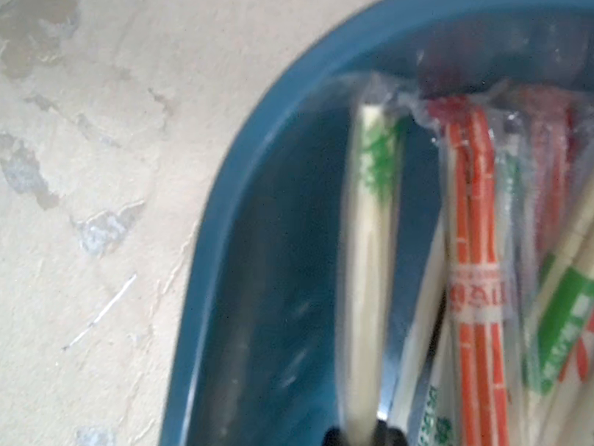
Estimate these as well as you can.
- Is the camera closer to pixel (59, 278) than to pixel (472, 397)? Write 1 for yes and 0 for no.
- 0
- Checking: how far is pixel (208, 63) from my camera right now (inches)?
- 6.1 in
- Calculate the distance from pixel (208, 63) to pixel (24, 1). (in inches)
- 2.9 in
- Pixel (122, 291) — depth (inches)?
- 6.9 in
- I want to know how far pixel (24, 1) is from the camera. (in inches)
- 7.0 in
